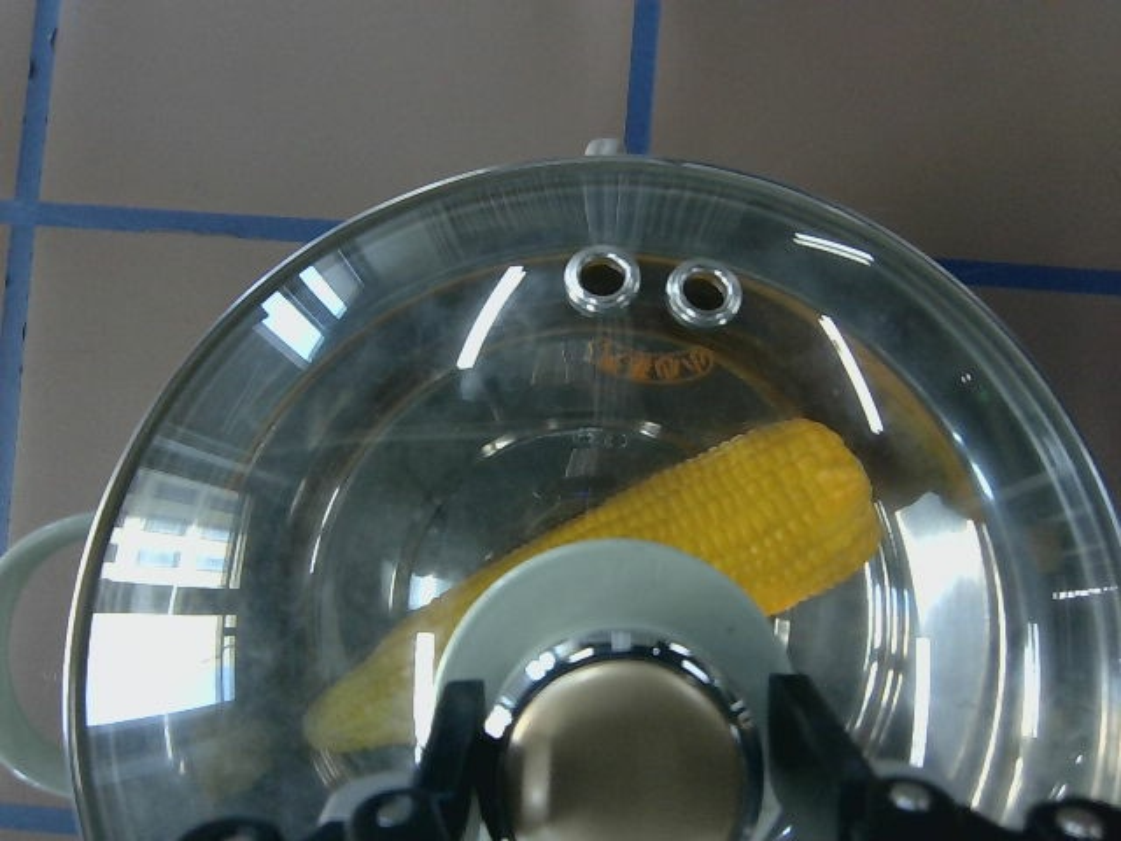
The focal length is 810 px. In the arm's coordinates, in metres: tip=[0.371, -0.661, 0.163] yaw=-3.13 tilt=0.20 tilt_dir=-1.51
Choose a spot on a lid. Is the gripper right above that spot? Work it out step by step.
Lid: pixel (430, 360)
Going straight down, the gripper lands at: (625, 719)
Error right in the image ≈ -0.049 m
Error up in the image ≈ 0.083 m
Image right, in the arm's axes = (cos(yaw), sin(yaw)) = (cos(-3.13), sin(-3.13)) = (-1.000, -0.012)
Image up, in the arm's axes = (-sin(yaw), cos(yaw)) = (0.012, -1.000)
Move = error right · image right + error up · image up = -0.049 · (-1.000, -0.012) + 0.083 · (0.012, -1.000) = (0.050, -0.082) m
New position = tip + move = (0.371, -0.661) + (0.050, -0.082) = (0.421, -0.743) m
Length of the move = √(0.050² + (-0.082)²) = 0.096 m
Lined up (within 0.02 m)? 0.096 ≥ 0.02, so no
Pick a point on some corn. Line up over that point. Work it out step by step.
Corn: pixel (773, 507)
Going straight down, the gripper lands at: (625, 719)
Error right in the image ≈ 0.045 m
Error up in the image ≈ 0.040 m
Image right, in the arm's axes = (cos(yaw), sin(yaw)) = (cos(-3.13), sin(-3.13)) = (-1.000, -0.012)
Image up, in the arm's axes = (-sin(yaw), cos(yaw)) = (0.012, -1.000)
Move = error right · image right + error up · image up = 0.045 · (-1.000, -0.012) + 0.040 · (0.012, -1.000) = (-0.045, -0.041) m
New position = tip + move = (0.371, -0.661) + (-0.045, -0.041) = (0.326, -0.702) m
Length of the move = √((-0.045)² + (-0.041)²) = 0.061 m
Lined up before moving (within 0.02 m)? 0.061 ≥ 0.02, so no
